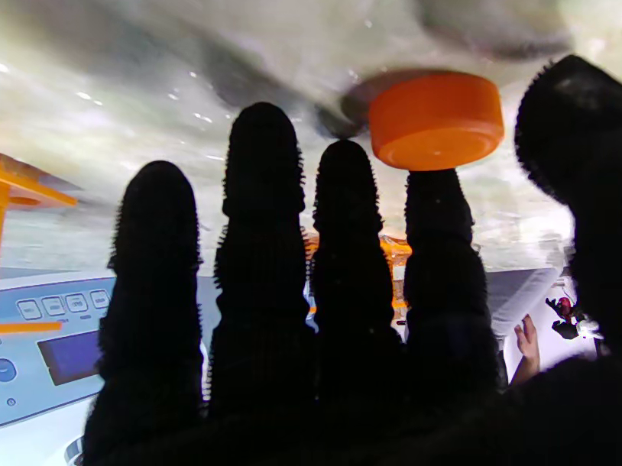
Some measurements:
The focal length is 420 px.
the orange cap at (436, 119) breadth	3.1 centimeters
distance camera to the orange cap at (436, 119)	9.4 centimeters
